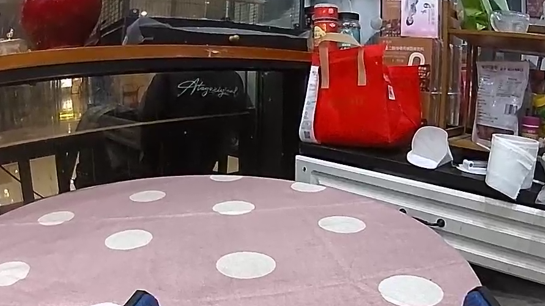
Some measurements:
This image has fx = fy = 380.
[request] If the hand sits mid-frame, which side of it, left or right, has less room to spare because of the red bag at (367, 105)?
A. right
B. left
[reply] A.
[request] Which direction, left or right, would a camera pan that heads toward the red bag at (367, 105)?
A. right
B. left
[reply] A.
[request] To group a napkin with the red vase, which side of the photo, left or right, should it be placed on?
A. left
B. right
[reply] A.
